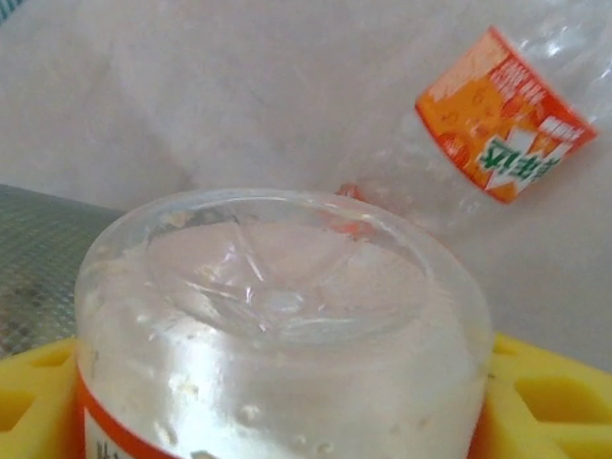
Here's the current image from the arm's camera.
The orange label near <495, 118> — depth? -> 18.3cm
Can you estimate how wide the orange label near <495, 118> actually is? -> 5.2cm
